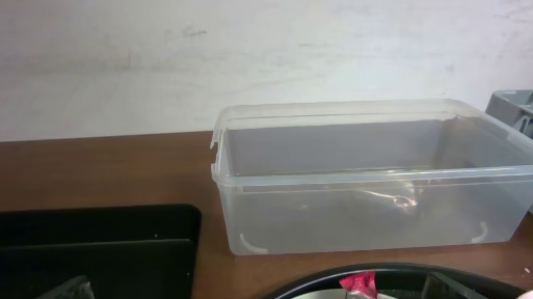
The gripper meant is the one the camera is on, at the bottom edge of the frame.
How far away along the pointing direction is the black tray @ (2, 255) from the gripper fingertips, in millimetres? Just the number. 203
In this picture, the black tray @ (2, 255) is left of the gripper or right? left
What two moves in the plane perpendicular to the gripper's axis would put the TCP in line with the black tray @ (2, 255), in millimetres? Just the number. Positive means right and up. (-267, -155)
